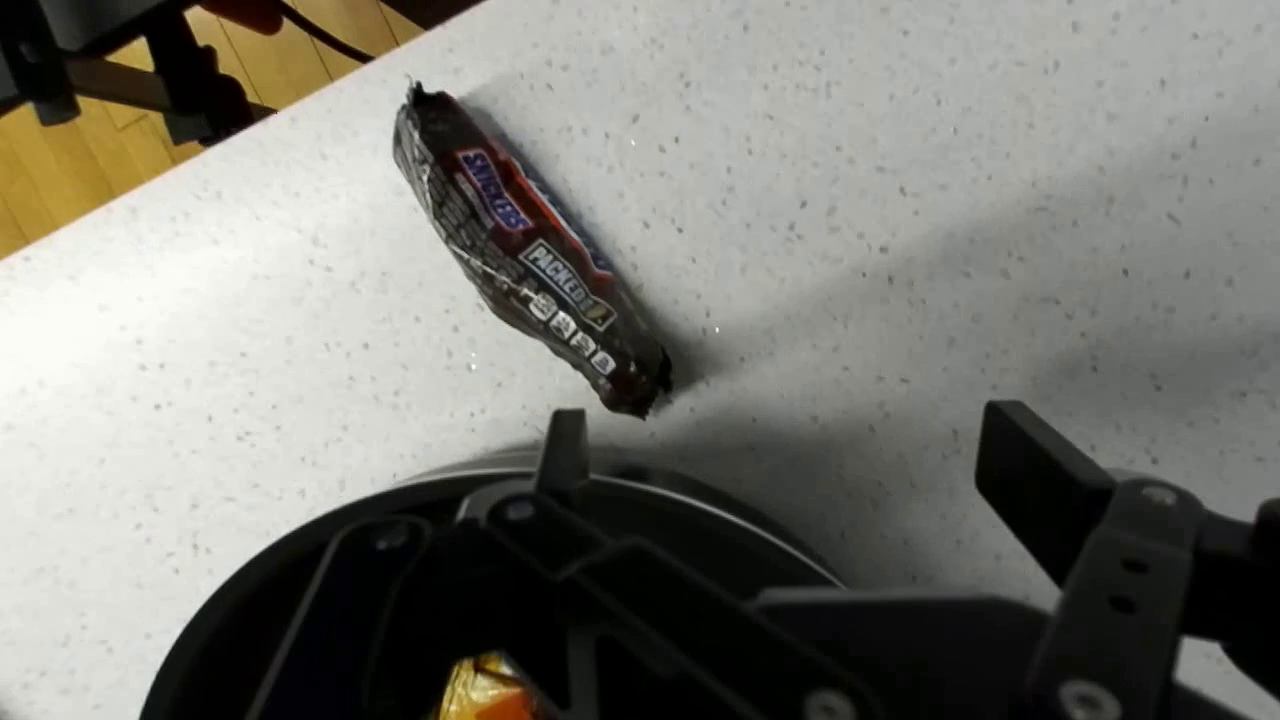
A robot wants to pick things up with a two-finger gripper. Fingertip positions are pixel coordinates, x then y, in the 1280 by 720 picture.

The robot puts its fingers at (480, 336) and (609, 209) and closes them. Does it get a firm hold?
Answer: Yes

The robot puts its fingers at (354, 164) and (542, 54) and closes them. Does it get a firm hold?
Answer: No

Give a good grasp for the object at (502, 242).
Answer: [[474, 321], [601, 209]]

